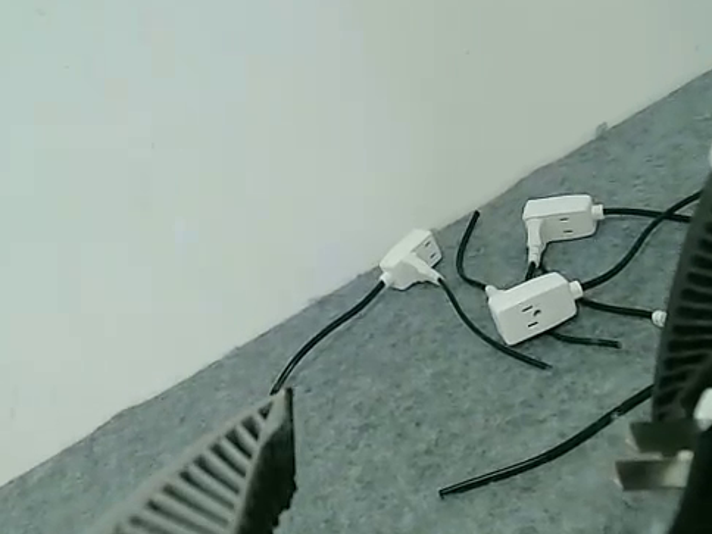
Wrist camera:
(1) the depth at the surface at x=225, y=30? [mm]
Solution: 476
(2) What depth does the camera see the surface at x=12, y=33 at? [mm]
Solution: 432
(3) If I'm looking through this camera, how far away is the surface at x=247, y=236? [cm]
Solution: 53.4
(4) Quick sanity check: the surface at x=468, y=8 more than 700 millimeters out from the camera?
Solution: No.
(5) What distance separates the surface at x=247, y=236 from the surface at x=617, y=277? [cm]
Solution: 27.8
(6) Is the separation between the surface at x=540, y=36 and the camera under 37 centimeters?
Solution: No.
